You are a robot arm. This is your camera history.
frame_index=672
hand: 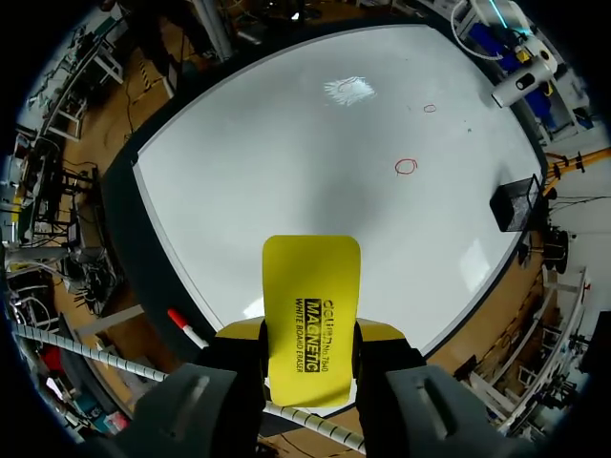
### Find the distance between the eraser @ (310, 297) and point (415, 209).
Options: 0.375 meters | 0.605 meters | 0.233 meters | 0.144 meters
0.233 meters

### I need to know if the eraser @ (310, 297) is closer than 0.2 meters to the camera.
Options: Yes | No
Yes

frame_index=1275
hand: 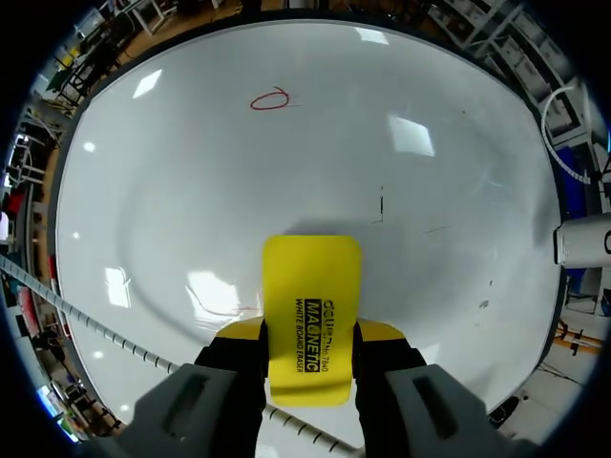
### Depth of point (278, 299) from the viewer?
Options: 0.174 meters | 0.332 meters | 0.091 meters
0.091 meters

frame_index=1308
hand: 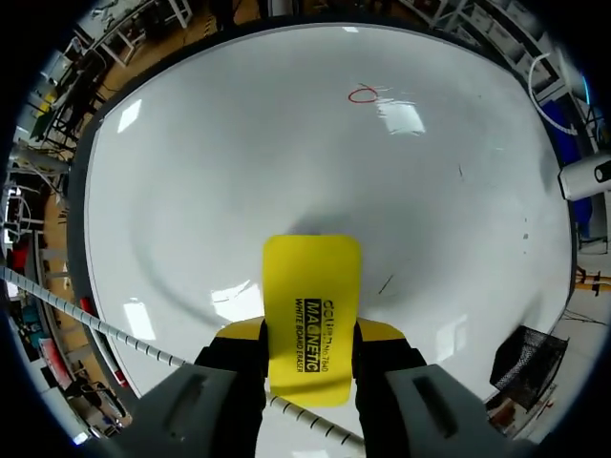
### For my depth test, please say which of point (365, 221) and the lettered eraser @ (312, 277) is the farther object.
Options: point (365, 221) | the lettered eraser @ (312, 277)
point (365, 221)

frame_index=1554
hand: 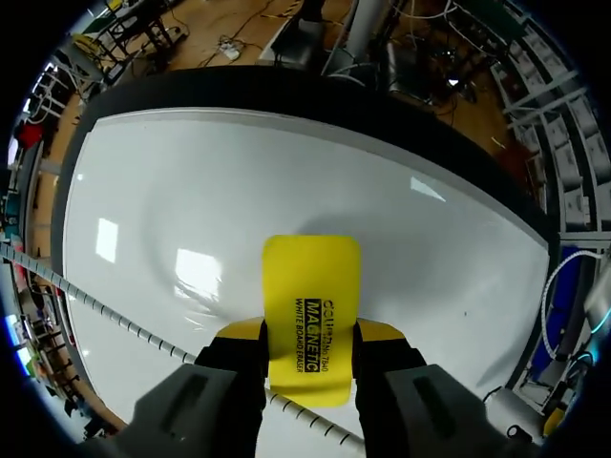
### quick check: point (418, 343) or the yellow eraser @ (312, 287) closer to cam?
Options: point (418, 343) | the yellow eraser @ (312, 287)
the yellow eraser @ (312, 287)

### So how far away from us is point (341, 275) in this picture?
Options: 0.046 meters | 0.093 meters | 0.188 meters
0.093 meters

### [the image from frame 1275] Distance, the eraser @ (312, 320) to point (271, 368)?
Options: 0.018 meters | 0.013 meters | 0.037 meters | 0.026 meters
0.037 meters

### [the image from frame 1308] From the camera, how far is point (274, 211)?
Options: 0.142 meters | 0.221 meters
0.142 meters

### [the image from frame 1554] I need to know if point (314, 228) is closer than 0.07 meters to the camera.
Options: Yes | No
No

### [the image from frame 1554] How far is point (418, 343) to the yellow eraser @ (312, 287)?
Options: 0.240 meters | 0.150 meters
0.150 meters

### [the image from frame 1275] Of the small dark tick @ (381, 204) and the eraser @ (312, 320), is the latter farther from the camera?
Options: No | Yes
No

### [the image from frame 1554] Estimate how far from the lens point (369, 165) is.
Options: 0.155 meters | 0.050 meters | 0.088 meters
0.155 meters

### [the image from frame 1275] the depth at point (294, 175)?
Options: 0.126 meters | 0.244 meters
0.126 meters

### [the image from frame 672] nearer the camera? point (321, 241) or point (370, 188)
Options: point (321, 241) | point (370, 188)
point (321, 241)

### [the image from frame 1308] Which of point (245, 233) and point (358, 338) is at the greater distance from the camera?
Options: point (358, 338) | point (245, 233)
point (245, 233)

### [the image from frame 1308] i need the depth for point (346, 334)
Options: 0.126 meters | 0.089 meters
0.089 meters

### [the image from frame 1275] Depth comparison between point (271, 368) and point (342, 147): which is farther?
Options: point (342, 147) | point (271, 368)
point (342, 147)

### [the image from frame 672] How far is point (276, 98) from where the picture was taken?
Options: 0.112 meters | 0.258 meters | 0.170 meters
0.258 meters

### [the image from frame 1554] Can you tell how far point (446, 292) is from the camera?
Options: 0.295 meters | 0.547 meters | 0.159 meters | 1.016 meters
0.159 meters

